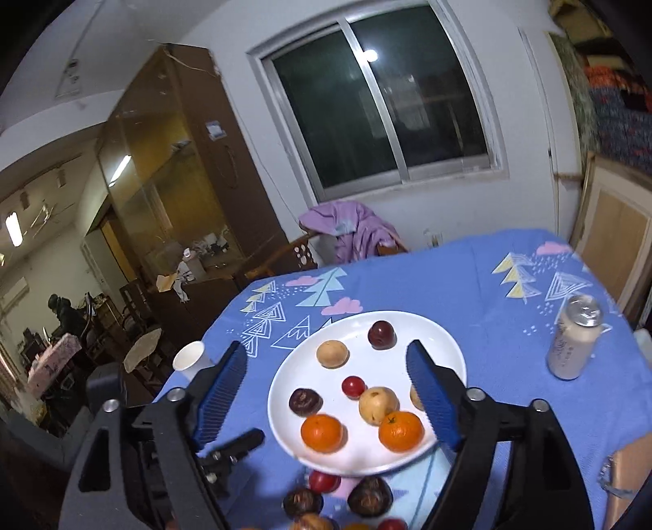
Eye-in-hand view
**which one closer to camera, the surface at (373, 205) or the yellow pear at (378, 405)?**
yellow pear at (378, 405)

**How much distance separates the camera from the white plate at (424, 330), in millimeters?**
336

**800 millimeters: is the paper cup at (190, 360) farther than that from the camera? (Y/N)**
N

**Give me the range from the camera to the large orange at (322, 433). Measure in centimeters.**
23.2

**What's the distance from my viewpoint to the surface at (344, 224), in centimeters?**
111.7

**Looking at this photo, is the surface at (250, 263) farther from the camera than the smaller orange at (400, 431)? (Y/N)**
Y

